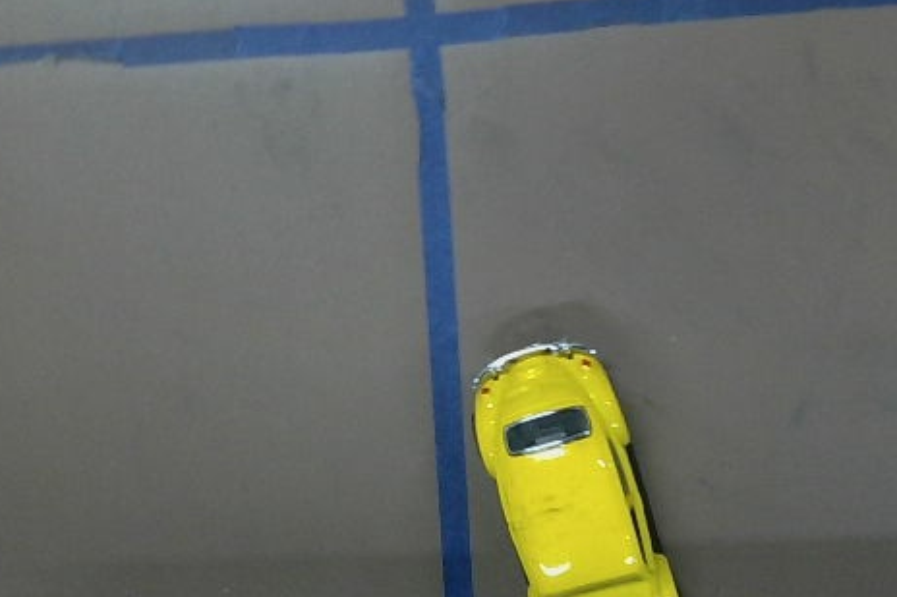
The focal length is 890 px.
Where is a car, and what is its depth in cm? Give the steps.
Position in the image: (549, 418)
Edges: (509, 532), (642, 493)
Size in pixels = √((642 - 509)² + (532 - 493)²) = 139 px
True size ≈ 4.4 cm
Depth = focal length · true size / size in pixels = 890 · 4.4 / 139 = 28.2 cm
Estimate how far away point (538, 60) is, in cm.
28.8
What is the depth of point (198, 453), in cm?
31.7
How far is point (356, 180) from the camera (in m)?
0.299
